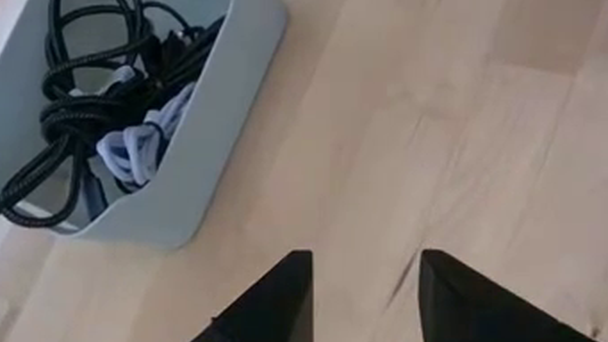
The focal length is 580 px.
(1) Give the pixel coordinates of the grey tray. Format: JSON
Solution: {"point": [115, 86]}
